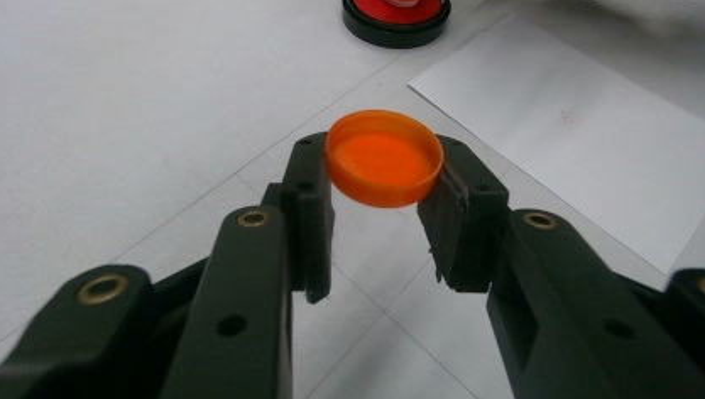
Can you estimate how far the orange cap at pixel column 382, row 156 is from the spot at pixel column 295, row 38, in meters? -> 0.158 meters
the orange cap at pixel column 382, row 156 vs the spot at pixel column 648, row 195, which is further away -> The spot at pixel column 648, row 195
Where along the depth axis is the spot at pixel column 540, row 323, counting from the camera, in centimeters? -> 6.3 centimeters
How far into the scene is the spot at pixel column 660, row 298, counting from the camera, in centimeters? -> 6.7 centimeters
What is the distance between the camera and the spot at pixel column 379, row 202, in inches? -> 3.7 inches
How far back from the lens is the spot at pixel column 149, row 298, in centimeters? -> 6.3 centimeters
